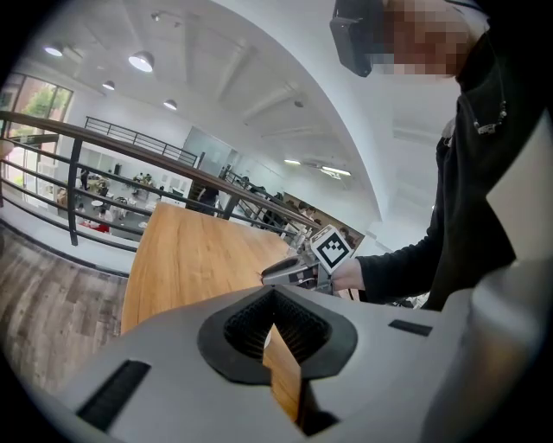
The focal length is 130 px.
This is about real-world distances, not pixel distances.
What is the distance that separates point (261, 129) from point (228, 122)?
137.0 cm

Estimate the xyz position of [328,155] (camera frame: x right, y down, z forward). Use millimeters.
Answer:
(1790, -2280, 3895)

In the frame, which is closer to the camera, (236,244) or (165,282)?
(165,282)

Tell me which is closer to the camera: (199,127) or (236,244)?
(236,244)

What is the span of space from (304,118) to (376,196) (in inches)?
106.72

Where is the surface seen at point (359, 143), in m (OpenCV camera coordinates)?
(0.994, -0.954, 1.252)

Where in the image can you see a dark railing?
(104, 159)

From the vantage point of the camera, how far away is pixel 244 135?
4.991m

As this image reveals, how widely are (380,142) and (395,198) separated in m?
2.669

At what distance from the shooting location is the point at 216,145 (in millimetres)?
5136

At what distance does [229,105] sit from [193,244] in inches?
218.80

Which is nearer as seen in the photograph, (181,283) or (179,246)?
(181,283)

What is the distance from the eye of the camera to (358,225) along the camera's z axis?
398.9 cm

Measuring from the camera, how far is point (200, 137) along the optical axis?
180.90 inches

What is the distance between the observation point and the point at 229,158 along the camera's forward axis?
5.686 m

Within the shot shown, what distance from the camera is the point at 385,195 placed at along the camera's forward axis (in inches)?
99.45

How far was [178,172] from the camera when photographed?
25.51 inches

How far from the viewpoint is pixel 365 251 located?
11.799 feet
